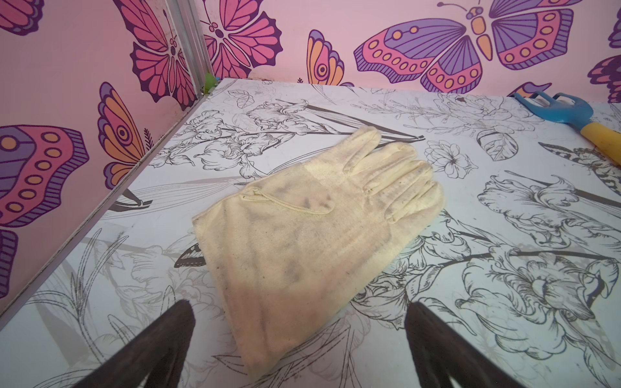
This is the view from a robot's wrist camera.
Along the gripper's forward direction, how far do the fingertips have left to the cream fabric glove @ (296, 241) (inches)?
3.4
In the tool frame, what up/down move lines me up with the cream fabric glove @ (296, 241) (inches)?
down: 1.3
